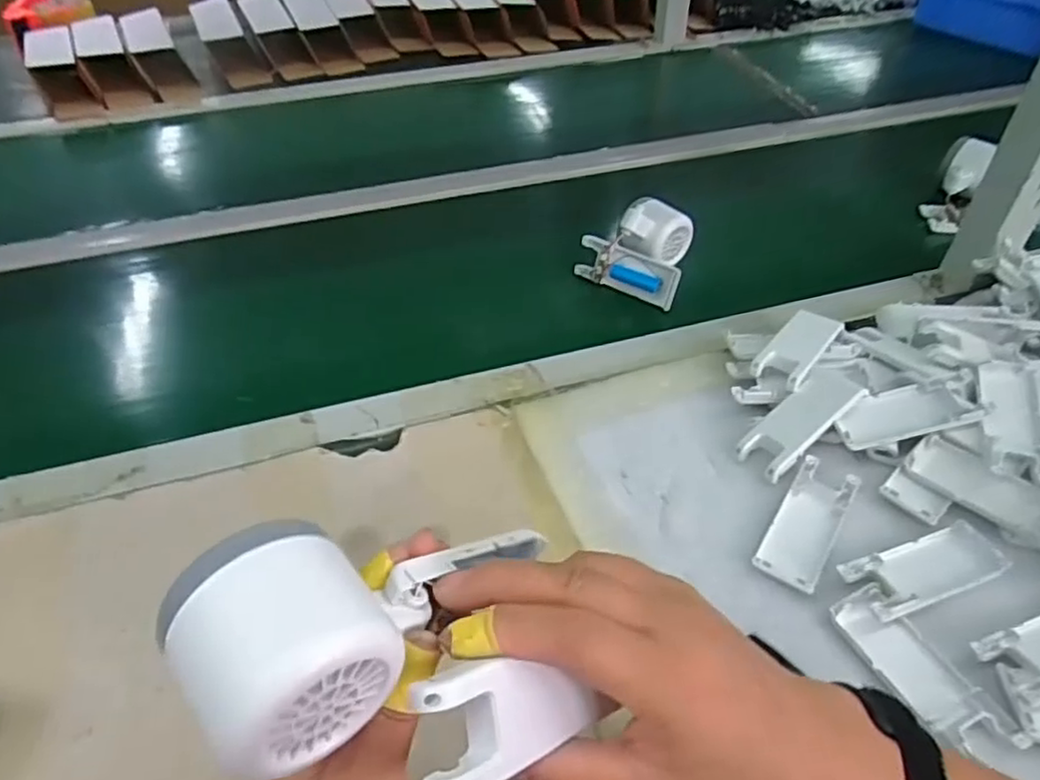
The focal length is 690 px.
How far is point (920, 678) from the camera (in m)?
0.392
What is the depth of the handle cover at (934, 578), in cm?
43.6
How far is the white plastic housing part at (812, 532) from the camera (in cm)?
46.6
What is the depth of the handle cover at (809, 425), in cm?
51.1
